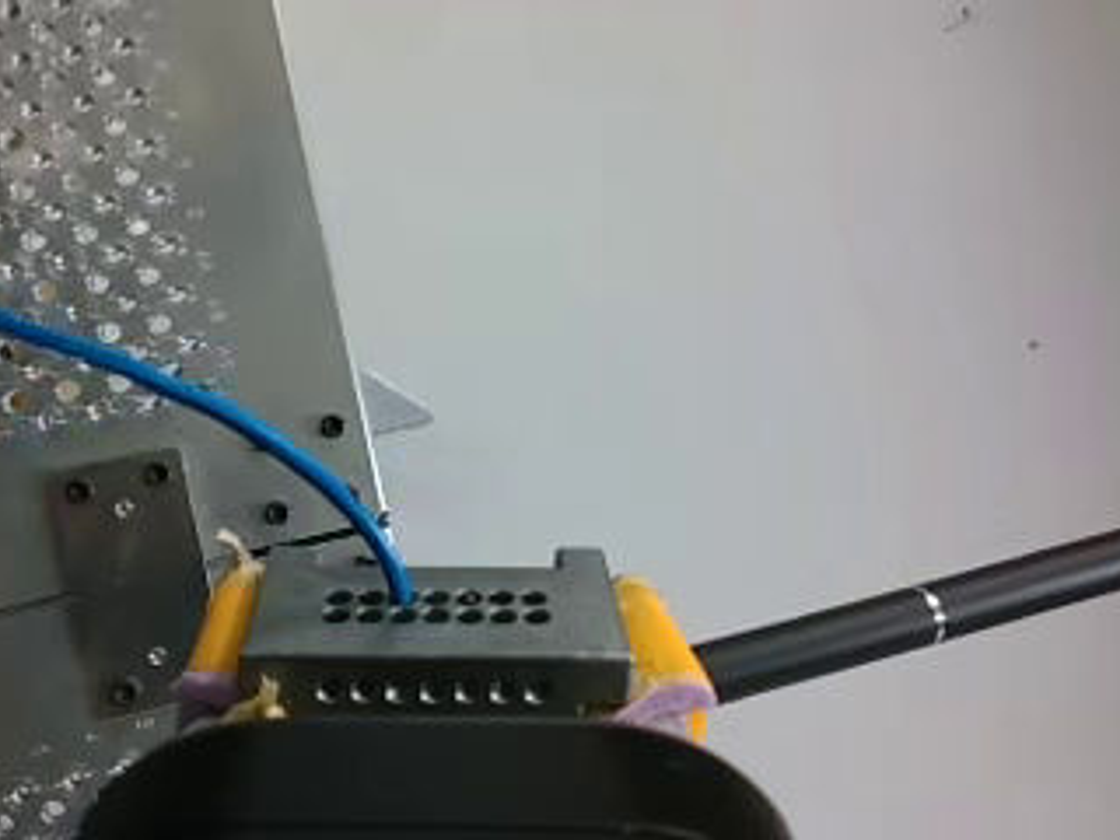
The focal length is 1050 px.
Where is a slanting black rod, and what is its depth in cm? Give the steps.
Pixel: (855, 635)
Edge pixels: (927, 582), (943, 639)
Apparent span = √((943 - 927)² + (639 - 582)²) = 59 px
Physical span ≈ 2.8 cm
Distance = focal length × physical span / apparent span = 1050 × 2.8 / 59 = 49.8 cm
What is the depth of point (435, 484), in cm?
104.5
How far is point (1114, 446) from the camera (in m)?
1.25
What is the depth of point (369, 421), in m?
0.46
